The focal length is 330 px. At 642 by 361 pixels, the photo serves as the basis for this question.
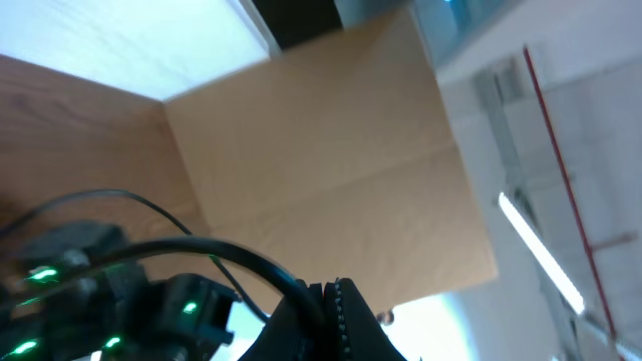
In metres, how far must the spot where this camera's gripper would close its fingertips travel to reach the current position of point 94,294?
0.252

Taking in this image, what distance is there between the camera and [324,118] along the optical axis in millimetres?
931

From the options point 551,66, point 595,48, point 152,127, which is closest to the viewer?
point 152,127

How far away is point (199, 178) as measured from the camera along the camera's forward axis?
0.987 meters

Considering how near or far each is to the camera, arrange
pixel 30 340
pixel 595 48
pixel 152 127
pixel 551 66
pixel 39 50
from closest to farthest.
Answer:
1. pixel 30 340
2. pixel 39 50
3. pixel 152 127
4. pixel 595 48
5. pixel 551 66

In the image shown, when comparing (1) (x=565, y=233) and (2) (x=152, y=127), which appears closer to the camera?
(2) (x=152, y=127)

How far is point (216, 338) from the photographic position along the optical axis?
28.3 cm

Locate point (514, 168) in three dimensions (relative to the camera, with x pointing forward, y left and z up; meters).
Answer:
(3.023, -1.780, 0.112)

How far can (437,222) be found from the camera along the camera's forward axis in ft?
3.045

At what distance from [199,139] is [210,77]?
18.5 centimetres

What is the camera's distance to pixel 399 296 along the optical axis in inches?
37.71

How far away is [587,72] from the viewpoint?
2.471 meters

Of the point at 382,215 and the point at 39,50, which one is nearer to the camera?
the point at 39,50

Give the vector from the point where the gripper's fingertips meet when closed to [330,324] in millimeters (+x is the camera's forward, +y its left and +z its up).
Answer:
(-20, -3, 1)

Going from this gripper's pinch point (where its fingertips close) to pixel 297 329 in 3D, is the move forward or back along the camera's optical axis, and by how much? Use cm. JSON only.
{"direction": "back", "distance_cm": 2.9}

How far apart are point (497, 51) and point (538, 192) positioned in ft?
4.307

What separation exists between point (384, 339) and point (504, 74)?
11.181 feet

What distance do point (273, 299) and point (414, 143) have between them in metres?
0.617

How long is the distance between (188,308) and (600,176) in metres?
3.418

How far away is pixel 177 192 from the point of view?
894 mm

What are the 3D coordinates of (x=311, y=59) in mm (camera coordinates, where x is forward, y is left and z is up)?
(923, 34, 344)

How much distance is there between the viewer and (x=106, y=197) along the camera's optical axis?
0.634 metres

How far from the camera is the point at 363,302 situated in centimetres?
7.7

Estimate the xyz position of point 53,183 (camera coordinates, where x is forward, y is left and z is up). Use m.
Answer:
(0.528, 0.442, -0.003)

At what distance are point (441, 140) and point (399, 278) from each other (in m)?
0.413

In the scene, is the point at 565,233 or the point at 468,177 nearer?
the point at 468,177

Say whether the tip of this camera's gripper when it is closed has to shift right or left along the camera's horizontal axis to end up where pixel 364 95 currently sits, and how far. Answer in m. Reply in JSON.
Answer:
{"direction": "right", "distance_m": 0.117}
